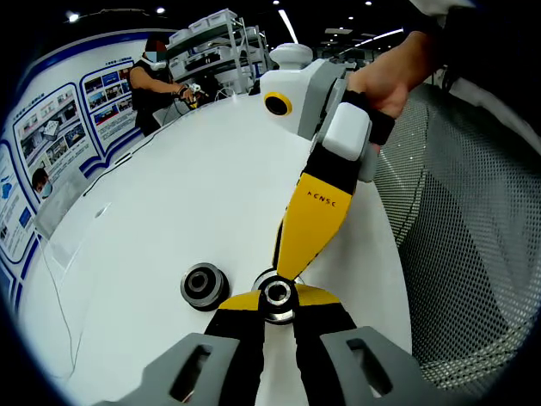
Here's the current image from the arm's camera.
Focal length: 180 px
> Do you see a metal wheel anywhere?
Yes
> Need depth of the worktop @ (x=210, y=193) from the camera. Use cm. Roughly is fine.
Approximately 27 centimeters
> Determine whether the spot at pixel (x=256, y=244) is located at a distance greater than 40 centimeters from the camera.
No
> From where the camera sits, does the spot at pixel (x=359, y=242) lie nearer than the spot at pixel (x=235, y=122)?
Yes
